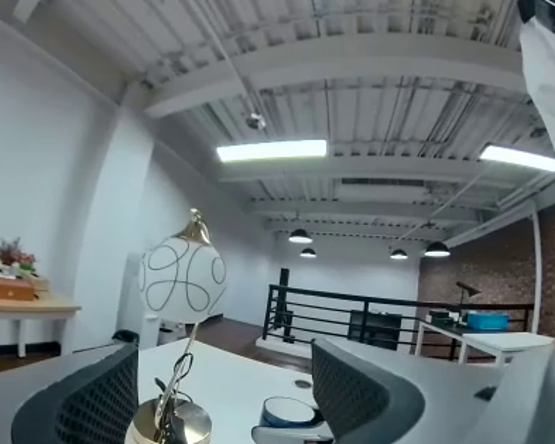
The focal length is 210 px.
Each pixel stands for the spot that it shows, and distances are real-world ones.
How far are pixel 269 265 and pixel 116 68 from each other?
19.553 ft

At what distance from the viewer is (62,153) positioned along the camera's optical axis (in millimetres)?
1319

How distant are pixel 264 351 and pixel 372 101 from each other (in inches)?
150.21

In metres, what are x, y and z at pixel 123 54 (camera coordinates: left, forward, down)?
(1.485, 1.553, -1.837)

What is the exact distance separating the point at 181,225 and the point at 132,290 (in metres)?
1.484

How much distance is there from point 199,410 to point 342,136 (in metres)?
3.310

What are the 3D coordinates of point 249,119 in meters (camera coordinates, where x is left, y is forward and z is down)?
(0.240, 1.958, -0.991)

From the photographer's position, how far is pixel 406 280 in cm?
567.8

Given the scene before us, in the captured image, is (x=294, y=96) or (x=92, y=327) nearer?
(x=92, y=327)

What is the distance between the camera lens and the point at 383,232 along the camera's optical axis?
6.096 m

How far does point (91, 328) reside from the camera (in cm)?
140.8

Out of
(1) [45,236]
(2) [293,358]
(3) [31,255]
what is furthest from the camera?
(2) [293,358]

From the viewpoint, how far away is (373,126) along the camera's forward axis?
2724 millimetres

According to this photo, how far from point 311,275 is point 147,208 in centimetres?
493.2

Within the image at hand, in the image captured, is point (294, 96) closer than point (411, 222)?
Yes

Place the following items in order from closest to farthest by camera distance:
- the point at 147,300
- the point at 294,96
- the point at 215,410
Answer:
1. the point at 147,300
2. the point at 215,410
3. the point at 294,96

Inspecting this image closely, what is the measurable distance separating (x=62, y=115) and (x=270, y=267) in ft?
19.869

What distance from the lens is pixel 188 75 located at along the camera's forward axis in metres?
1.913

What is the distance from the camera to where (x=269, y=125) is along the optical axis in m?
2.866

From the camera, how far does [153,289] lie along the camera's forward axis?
0.761ft

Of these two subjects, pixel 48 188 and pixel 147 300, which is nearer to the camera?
pixel 147 300

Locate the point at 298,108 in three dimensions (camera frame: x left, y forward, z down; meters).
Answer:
(-0.301, 2.537, -1.397)

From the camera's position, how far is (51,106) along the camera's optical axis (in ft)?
3.697
